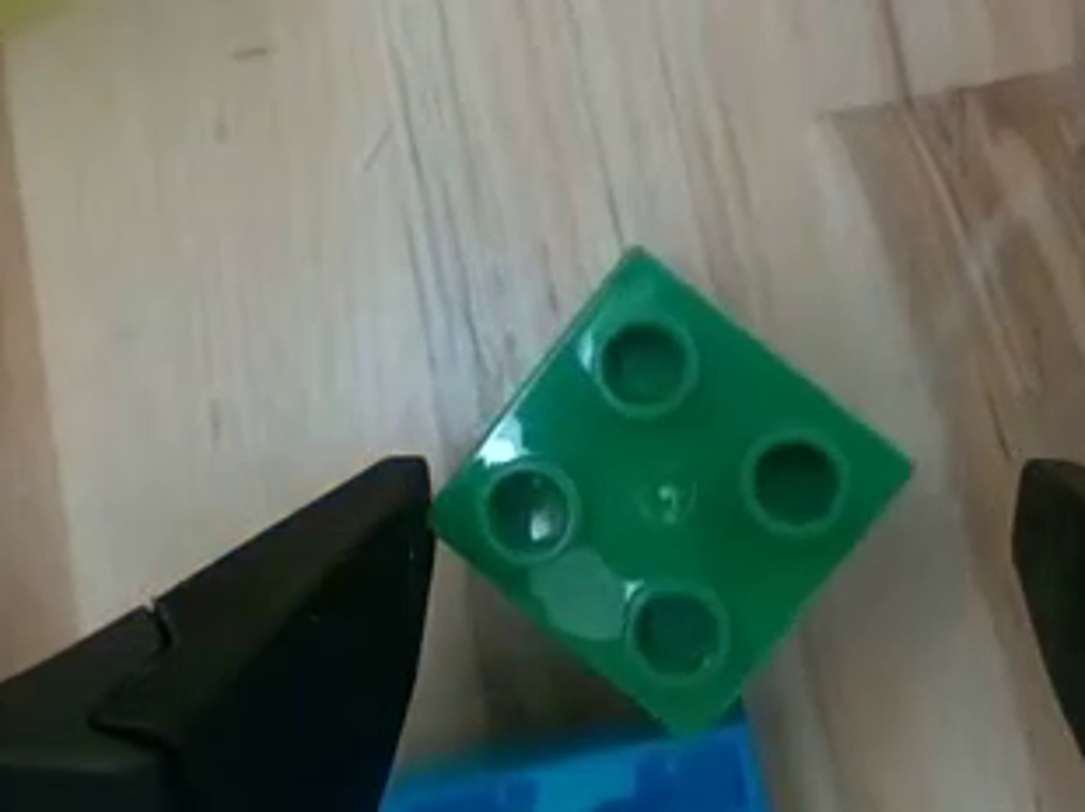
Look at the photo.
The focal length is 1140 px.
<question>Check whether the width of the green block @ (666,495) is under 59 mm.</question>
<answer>Yes.</answer>
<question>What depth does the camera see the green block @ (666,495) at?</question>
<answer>0.097 m.</answer>
